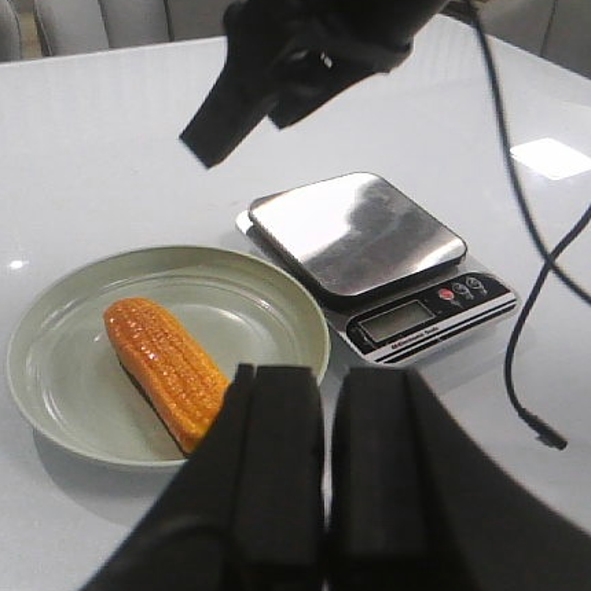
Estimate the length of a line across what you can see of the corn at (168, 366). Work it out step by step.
Real span ≈ 4.0 cm
Endpoints: (140, 386), (199, 345)
Span in pixels = √((199 - 140)² + (386 - 345)²) = 72 px
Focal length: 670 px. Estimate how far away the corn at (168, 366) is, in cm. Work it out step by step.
Distance = focal length · real span / span in pixels = 670 · 4.0 / 72 = 37.2 cm
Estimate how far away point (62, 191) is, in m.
0.611
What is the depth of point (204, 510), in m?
0.074
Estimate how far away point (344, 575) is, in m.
0.076
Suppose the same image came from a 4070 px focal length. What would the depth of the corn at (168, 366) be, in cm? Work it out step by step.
Distance = focal length · real span / span in pixels = 4070 · 4.0 / 72 = 226.1 cm
